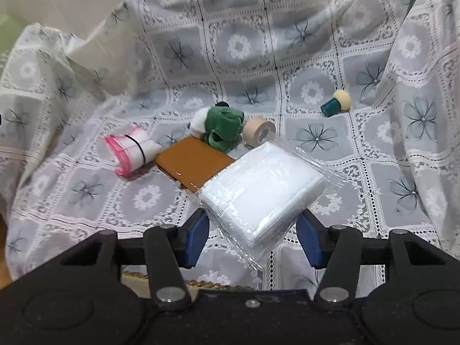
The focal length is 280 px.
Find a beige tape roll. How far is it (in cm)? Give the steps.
Location: (256, 128)
Endpoints: (244, 140), (267, 120)
Apparent span = sqrt((267 - 244)^2 + (140 - 120)^2) = 30 px
Real span ≈ 4.8 cm
Depth = focal length * real span / apparent span = 280 * 4.8 / 30 = 44.8 cm
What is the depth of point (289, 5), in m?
0.45
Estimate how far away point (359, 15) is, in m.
0.43
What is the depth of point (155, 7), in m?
0.47
